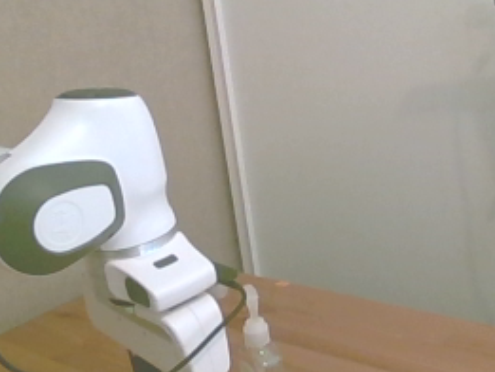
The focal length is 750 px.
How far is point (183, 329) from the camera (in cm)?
61.3
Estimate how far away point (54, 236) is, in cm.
55.9
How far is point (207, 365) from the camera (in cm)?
62.7
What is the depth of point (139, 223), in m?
0.634
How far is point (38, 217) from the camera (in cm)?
54.9
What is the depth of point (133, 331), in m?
0.695
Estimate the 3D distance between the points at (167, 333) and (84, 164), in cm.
16.8
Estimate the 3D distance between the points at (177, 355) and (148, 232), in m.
0.108
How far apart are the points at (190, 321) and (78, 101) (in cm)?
20.1
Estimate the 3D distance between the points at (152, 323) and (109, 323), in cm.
9.2
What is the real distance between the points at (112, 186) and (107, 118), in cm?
5.6
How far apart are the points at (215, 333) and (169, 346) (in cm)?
4.5
